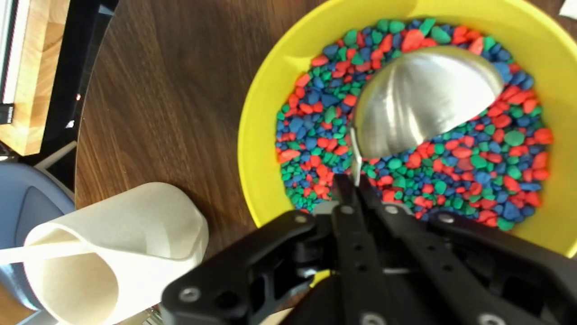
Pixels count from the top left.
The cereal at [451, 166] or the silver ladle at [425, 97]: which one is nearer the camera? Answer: the silver ladle
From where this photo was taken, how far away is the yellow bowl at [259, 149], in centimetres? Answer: ~20.3 centimetres
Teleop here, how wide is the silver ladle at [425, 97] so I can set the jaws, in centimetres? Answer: ~3.5 centimetres
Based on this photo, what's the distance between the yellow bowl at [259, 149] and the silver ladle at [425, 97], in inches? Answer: ~4.1 inches
